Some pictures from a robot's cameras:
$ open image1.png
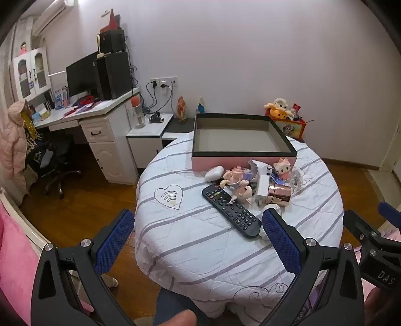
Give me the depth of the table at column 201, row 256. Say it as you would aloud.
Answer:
Twenty-three centimetres.
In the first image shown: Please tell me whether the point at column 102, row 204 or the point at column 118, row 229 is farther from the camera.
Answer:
The point at column 102, row 204.
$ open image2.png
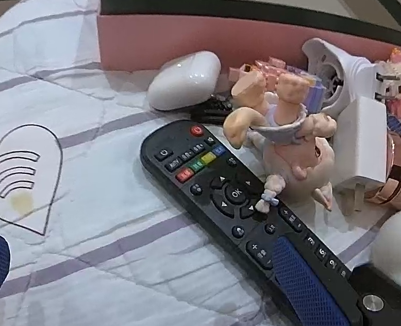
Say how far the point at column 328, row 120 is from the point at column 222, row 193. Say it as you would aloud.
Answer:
Six centimetres.
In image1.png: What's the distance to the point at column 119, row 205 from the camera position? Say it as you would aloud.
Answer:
One hundred fourteen centimetres.
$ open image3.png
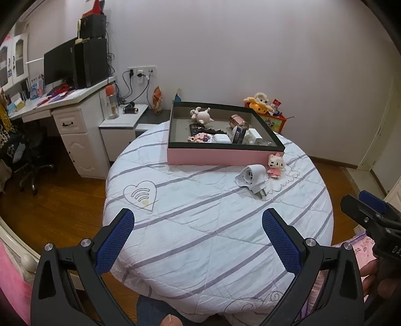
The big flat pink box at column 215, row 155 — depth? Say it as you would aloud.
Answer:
Thirty-three centimetres.
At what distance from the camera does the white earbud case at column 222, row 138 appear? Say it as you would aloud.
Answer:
Thirty-nine centimetres.
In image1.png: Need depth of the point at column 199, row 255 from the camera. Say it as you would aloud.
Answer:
Twenty-three centimetres.
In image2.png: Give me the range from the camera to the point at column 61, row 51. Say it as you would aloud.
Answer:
Twenty centimetres.
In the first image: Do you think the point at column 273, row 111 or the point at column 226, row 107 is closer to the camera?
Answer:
The point at column 273, row 111.
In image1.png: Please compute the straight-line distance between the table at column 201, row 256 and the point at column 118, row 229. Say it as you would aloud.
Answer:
Nineteen centimetres.
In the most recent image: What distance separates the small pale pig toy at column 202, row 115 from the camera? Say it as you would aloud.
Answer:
Forty-three centimetres.
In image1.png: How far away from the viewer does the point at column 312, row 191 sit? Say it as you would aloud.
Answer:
Thirty-one centimetres.
